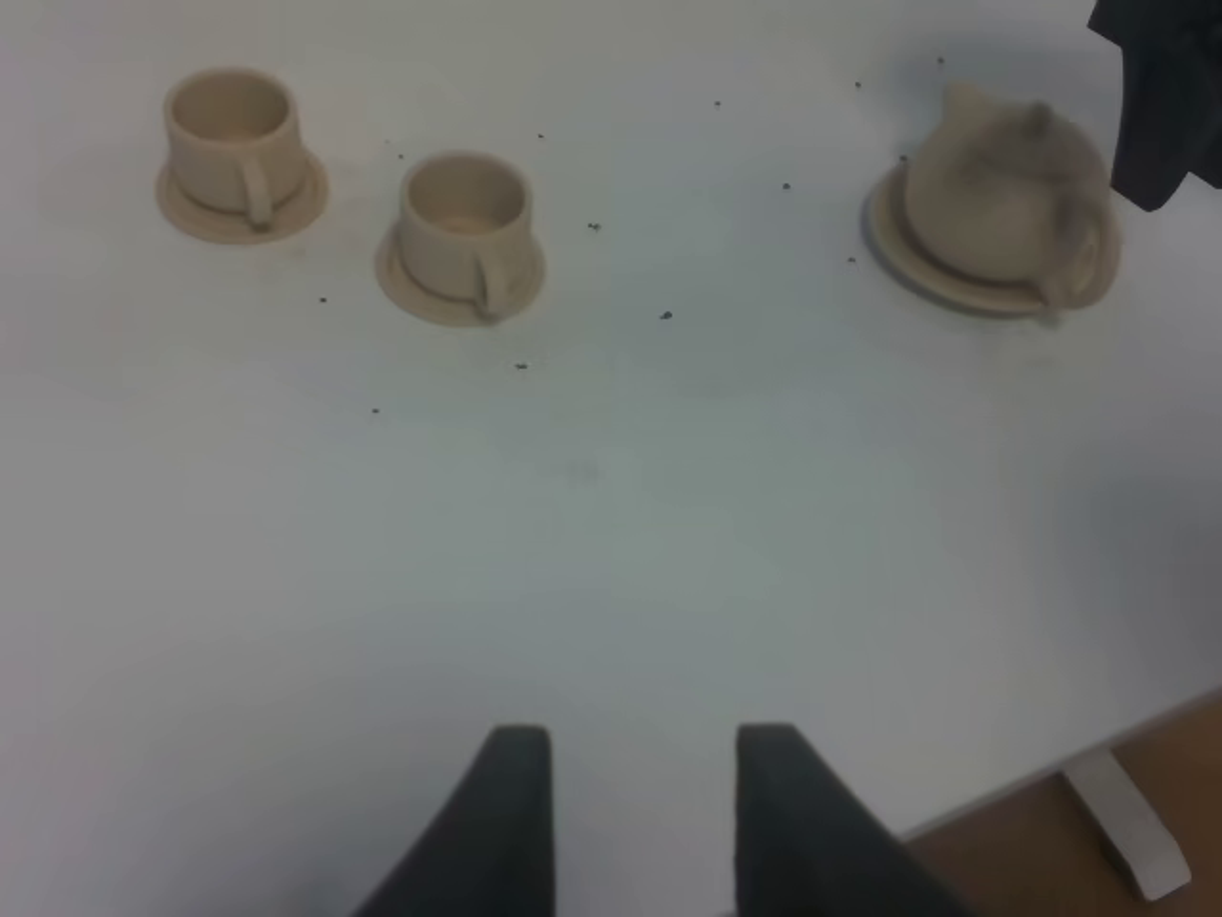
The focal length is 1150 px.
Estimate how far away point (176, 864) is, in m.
0.329
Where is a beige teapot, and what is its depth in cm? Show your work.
Location: (1007, 195)
Endpoints: (915, 154), (1120, 235)
Size in the image = sqrt((1120 - 915)^2 + (235 - 154)^2) = 220 px
True size ≈ 9.3 cm
Distance from the camera = focal length * true size / size in the image = 1150 * 9.3 / 220 = 48.6 cm
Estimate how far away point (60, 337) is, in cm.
44.2
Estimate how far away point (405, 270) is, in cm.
47.9
